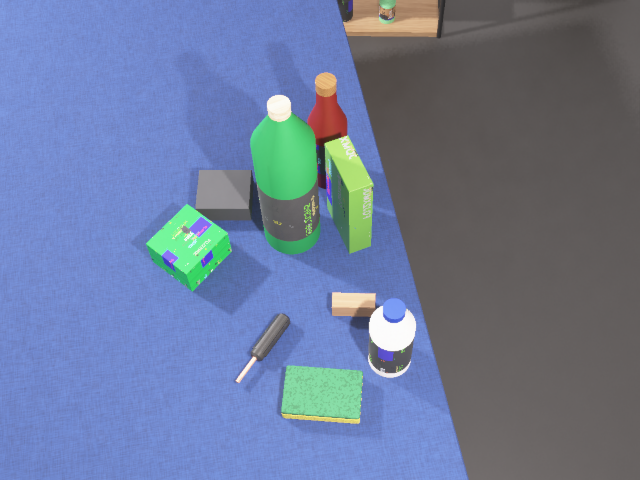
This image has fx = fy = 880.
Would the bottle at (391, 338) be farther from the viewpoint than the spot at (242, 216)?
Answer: No.
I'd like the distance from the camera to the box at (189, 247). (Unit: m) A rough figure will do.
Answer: 1.3
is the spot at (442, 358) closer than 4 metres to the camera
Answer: Yes.
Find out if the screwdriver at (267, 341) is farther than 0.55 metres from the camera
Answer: Yes.
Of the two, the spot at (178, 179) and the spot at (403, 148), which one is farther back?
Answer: spot at (403, 148)
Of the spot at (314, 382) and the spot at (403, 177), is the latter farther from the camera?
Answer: Yes.
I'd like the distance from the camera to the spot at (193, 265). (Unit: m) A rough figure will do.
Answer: 1.3
